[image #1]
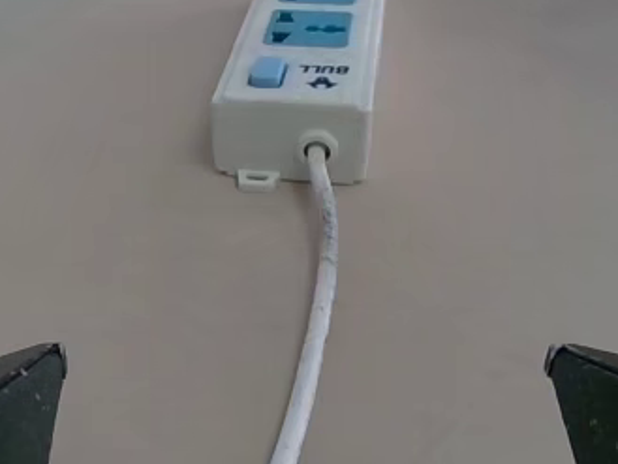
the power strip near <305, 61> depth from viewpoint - 10.7 inches
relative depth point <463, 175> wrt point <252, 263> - 1.7 inches
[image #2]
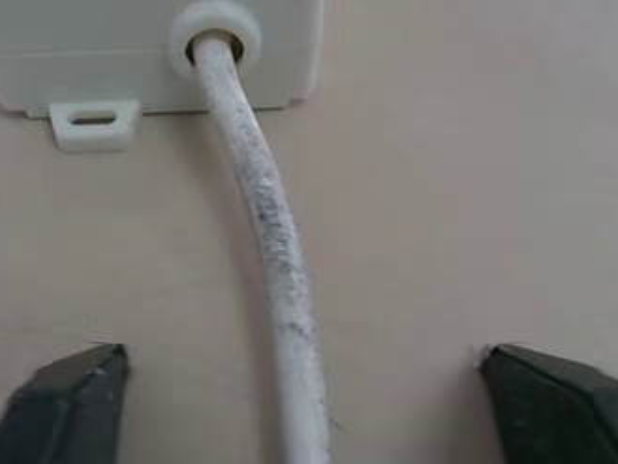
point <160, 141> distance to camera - 4.9 inches
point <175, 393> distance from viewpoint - 3.8 inches
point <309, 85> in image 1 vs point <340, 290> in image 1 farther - point <309, 85> in image 1
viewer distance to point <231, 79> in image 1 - 10.4 inches
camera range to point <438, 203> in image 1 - 10.3 inches
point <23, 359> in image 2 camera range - 3.8 inches
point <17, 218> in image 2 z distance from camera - 4.4 inches
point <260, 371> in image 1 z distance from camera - 7.7 inches
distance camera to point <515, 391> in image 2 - 3.8 inches
